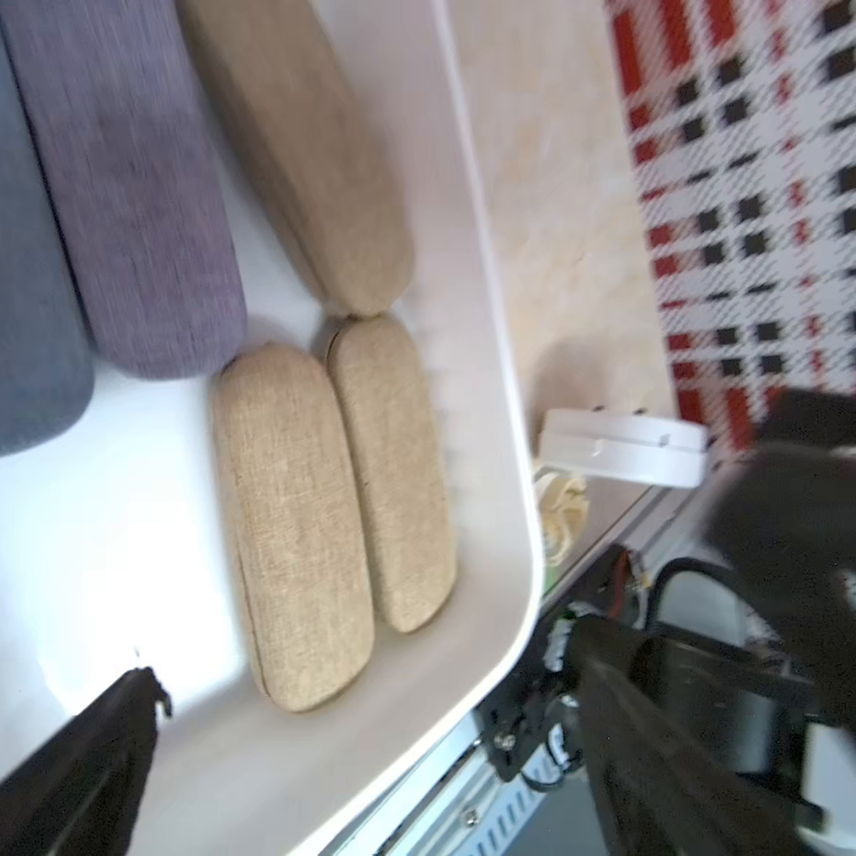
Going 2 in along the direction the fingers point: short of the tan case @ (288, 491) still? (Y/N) Y
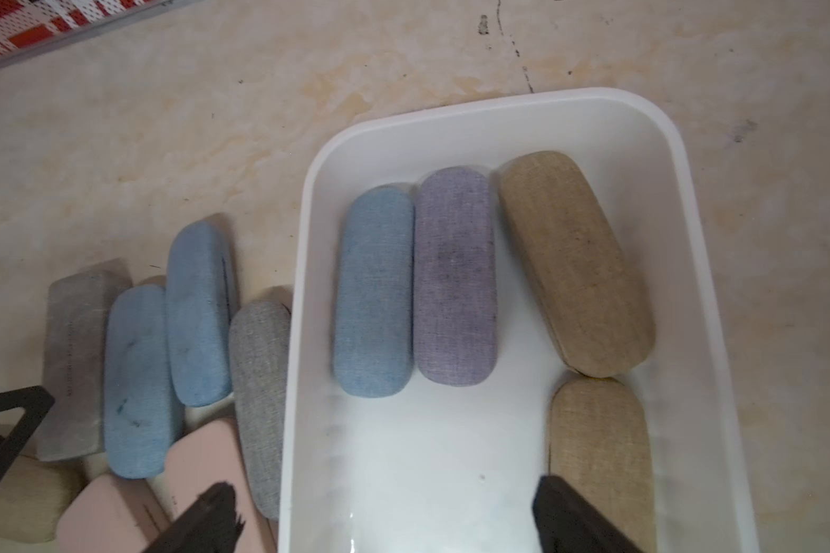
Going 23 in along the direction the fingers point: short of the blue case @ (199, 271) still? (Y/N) N
